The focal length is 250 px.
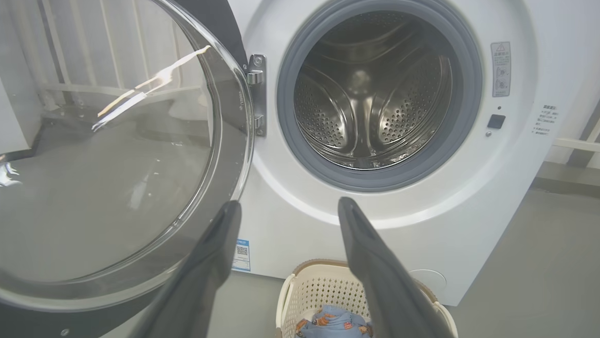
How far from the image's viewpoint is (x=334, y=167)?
1.664 feet

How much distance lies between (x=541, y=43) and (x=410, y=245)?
0.394 meters

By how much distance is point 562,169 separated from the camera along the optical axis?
1.298 m

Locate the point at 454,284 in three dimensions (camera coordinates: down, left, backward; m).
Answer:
(0.262, -0.350, -0.552)

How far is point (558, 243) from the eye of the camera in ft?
2.798

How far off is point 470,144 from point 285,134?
32.5 cm

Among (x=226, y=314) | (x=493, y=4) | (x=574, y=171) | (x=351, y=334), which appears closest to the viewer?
(x=493, y=4)

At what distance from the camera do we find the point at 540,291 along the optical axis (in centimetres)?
65.9

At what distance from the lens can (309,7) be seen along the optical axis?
384 millimetres

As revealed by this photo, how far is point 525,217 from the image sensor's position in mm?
983

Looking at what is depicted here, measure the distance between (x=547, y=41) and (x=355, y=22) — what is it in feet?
0.881

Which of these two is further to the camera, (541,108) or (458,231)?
(458,231)

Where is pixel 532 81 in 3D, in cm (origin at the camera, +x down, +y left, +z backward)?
(-13.1, -34.7, -36.9)

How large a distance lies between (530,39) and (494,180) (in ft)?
0.728

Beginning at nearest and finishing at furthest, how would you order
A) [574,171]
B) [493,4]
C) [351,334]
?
[493,4]
[351,334]
[574,171]

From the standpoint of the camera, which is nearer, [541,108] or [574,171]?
[541,108]

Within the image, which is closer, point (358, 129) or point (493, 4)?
point (493, 4)

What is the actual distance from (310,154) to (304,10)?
235 millimetres

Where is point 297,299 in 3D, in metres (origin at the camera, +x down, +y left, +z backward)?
(0.277, 0.005, -0.520)

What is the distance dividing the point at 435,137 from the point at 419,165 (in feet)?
0.183

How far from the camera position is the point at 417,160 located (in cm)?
46.5

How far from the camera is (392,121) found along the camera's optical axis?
470mm

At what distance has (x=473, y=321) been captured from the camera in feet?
1.872
